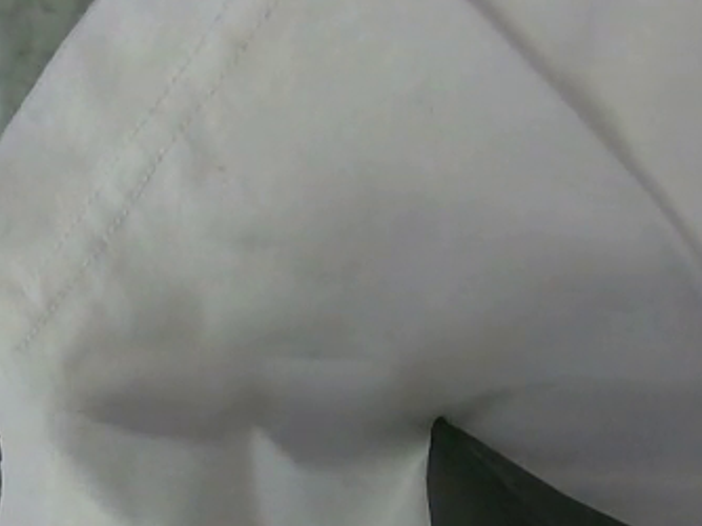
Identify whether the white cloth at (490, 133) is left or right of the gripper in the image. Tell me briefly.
Right for the white cloth at (490, 133).

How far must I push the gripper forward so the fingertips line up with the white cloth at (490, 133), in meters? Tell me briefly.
It's 0.024 m.

